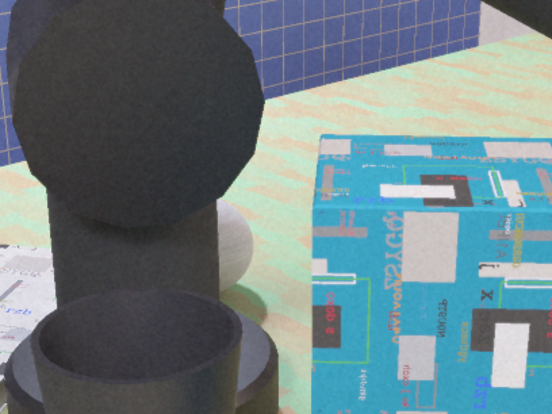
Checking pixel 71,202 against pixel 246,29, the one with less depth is pixel 71,202.
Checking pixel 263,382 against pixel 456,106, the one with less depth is pixel 263,382.
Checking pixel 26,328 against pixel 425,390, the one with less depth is pixel 425,390.
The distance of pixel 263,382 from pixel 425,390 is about two hundred seven millimetres.
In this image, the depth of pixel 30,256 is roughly seven hundred fourteen millimetres.
